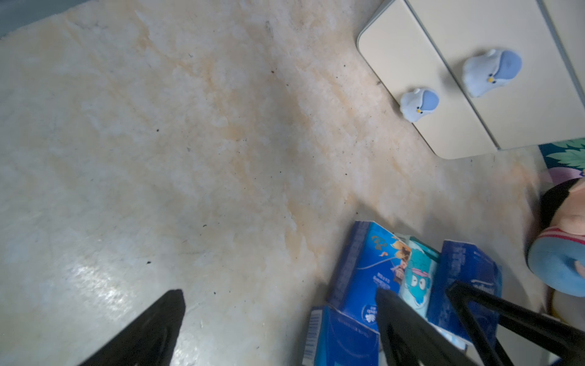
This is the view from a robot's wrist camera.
How far does the blue packet located at (342, 343) sit to either side of the jaws?
right 0.043 metres
As viewed from the wrist camera, by how much is the blue packet located at (342, 343) above or below the gripper's line?
down 0.076 metres
Along the gripper's pointing direction, would the blue packet located at (342, 343) lie beyond a 0.0095 metres advance?
yes
